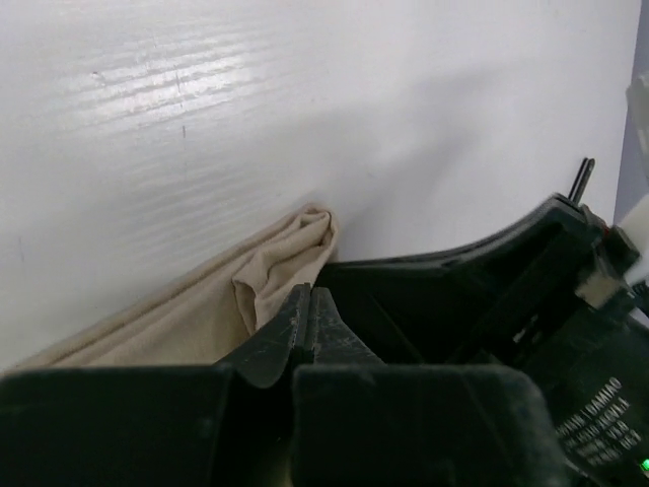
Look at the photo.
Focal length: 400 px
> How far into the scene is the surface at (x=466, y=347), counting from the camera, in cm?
15 cm
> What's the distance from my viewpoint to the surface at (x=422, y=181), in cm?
26 cm
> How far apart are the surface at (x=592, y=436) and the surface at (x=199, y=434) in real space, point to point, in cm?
14 cm
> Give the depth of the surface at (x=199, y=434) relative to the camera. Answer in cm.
3 cm
